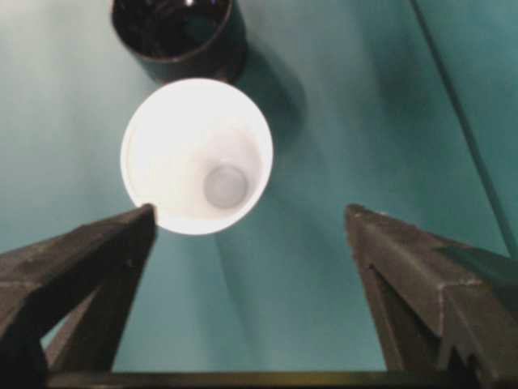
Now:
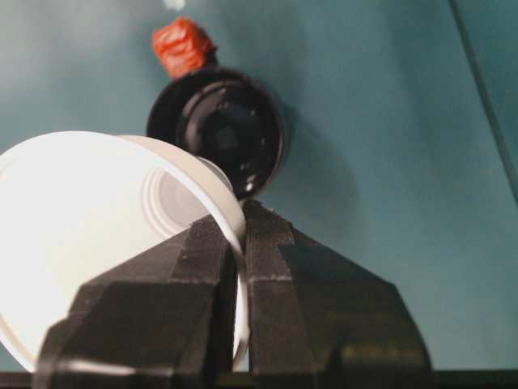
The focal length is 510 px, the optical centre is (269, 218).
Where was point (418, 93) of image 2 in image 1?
[364, 17]
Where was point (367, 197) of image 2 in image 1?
[315, 106]
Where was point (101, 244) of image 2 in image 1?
out of view
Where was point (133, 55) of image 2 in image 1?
out of view
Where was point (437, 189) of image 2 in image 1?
[383, 100]
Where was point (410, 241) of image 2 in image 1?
[357, 149]
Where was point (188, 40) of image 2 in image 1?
out of view
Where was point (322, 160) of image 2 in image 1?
[274, 72]
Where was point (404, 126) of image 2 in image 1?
[351, 44]
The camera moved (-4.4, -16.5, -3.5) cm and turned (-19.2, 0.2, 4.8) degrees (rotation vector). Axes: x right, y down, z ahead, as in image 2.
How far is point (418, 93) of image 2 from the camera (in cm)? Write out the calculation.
Same point in image 1: (364, 17)
Lens distortion: small
Without the rotation = (364, 17) rotated by (19.2, -0.2, -4.8) degrees = (354, -230)
Shift in y = -230 − 93 = -323 px
Pixels from centre = -230 − 218 = -448 px
Depth = (focal length × move down − pixels from centre × move ahead) / shift = (510 × (-16.5) − (-448) × (-3.5)) / (-323) = (-8415 − 1568) / (-323) = -9983 / (-323) = 30.9 cm
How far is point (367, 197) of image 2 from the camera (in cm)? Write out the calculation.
Same point in image 1: (315, 106)
Lens distortion: small
Without the rotation = (315, 106) rotated by (19.2, -0.2, -4.8) degrees = (301, -100)
Shift in y = -100 − 197 = -297 px
Pixels from centre = -100 − 218 = -318 px
Depth = (focal length × move down − pixels from centre × move ahead) / shift = (510 × (-16.5) − (-318) × (-3.5)) / (-297) = (-8415 − 1113) / (-297) = -9528 / (-297) = 32.1 cm
